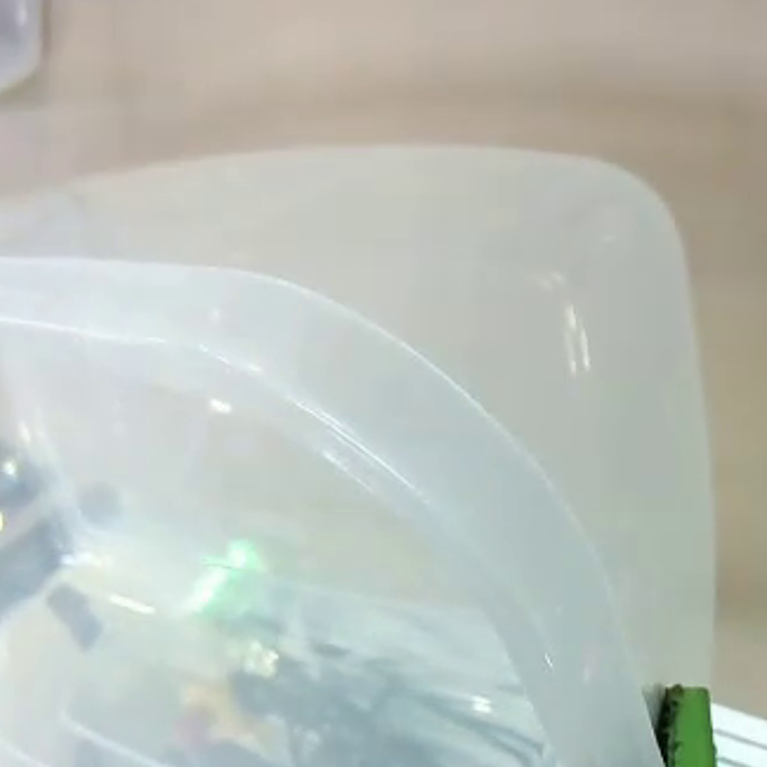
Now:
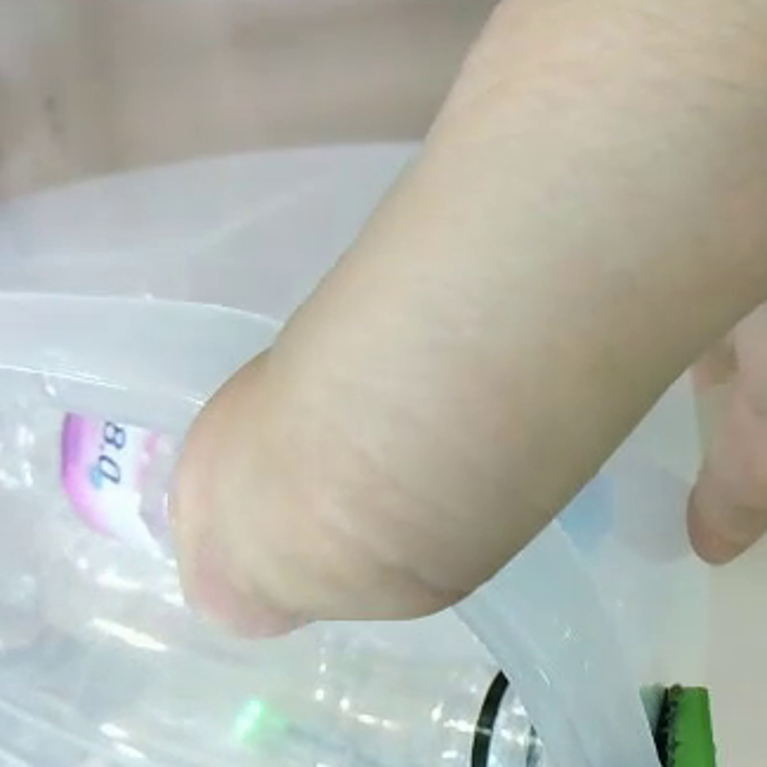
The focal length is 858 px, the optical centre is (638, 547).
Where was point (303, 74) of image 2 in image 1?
out of view
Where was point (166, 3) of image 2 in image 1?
out of view
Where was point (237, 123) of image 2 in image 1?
out of view
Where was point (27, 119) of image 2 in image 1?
out of view
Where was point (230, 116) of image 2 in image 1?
out of view
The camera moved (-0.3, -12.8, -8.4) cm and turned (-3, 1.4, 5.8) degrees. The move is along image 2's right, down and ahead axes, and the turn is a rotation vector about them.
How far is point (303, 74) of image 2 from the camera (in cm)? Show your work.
Match in image 1: out of view, so can't triangulate
Depth ≈ 28.0 cm
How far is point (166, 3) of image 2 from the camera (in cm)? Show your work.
Match in image 1: out of view, so can't triangulate
Depth ≈ 26.8 cm
